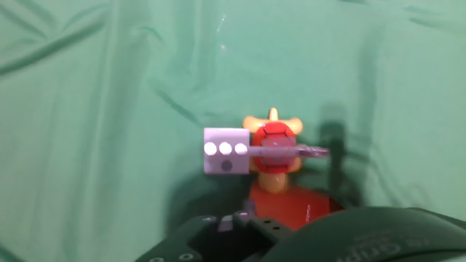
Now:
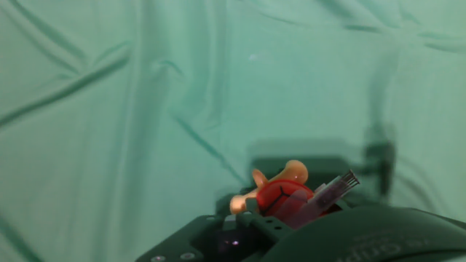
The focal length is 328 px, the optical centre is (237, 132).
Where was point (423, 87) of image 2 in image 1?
[406, 62]
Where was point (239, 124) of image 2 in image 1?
[225, 97]
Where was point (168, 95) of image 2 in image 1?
[148, 64]
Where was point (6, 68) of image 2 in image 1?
out of view
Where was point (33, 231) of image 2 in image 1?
out of view
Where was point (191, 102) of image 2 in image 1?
[174, 73]
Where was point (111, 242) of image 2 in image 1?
[86, 220]
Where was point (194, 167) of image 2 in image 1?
[177, 141]
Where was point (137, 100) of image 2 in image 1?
[114, 68]
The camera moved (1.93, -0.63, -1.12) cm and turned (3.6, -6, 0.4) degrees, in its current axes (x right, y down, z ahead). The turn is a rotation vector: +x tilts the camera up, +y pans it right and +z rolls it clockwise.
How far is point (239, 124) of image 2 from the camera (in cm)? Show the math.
In image 1: (225, 97)
Lens distortion: small
With the camera's turn undone = (225, 97) rotated by (-3.6, 6, -0.4) degrees = (259, 118)
Shift in x = 259 - 239 = 20 px
Pixels from centre = 259 - 237 = 22 px
Depth = (focal length * move right - pixels from centre * move ahead) / shift = (328 * 1.93 - 22 * (-1.12)) / 20 = (633.04 - (-24.64)) / 20 = 657.68 / 20 = 32.9 cm
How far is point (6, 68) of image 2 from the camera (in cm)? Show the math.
In image 1: out of view, so can't triangulate
Depth ≈ 34.6 cm
